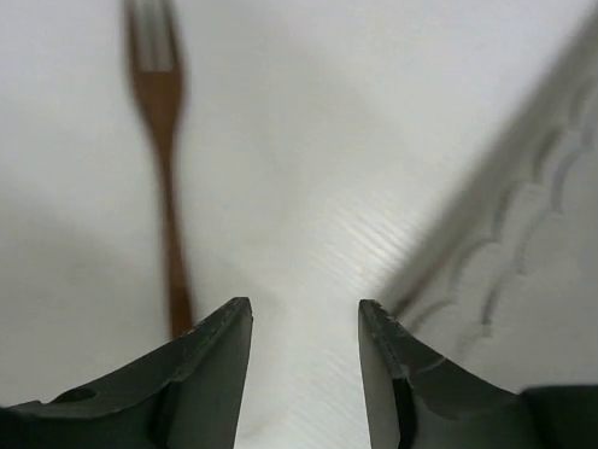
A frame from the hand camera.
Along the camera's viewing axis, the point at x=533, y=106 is 23.7 centimetres out.
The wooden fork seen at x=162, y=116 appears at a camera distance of 20.9 centimetres.
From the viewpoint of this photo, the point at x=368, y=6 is 22.8 centimetres away.
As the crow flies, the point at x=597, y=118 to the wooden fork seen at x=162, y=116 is 20.5 centimetres.
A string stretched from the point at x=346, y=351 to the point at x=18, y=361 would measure 13.6 centimetres.
